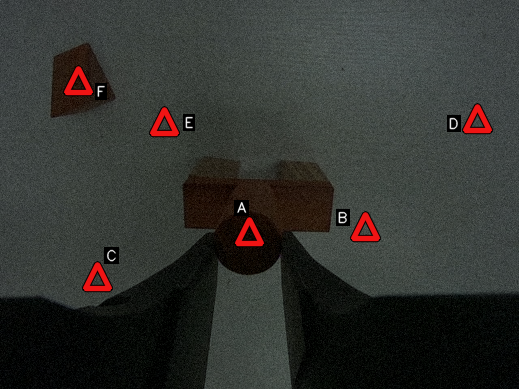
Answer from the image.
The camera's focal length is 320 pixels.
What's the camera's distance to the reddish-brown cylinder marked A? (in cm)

13.1

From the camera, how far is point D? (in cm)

24.9

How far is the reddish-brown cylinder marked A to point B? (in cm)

17.6

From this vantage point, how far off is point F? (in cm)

21.4

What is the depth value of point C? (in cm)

29.3

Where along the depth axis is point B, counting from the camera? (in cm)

27.8

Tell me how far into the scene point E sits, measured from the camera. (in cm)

24.8

